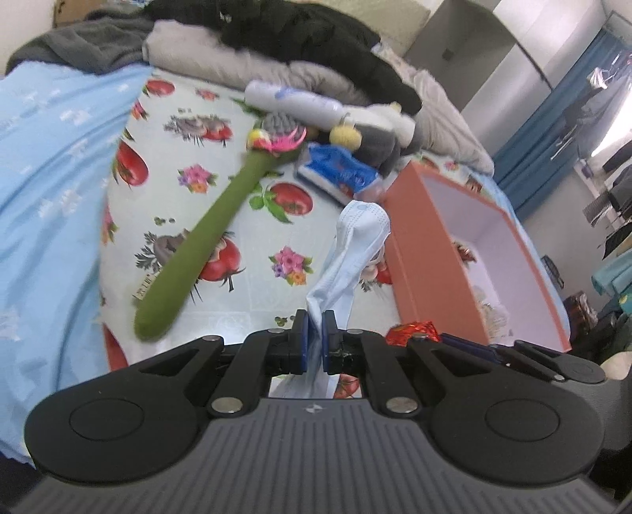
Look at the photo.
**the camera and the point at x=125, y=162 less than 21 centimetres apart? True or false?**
False.

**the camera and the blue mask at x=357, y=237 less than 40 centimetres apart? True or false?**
True.

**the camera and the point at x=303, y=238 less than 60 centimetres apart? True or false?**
True.

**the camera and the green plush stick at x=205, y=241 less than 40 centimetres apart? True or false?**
True.

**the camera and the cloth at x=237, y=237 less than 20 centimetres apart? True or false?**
False.

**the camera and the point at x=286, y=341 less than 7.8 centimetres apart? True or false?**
False.

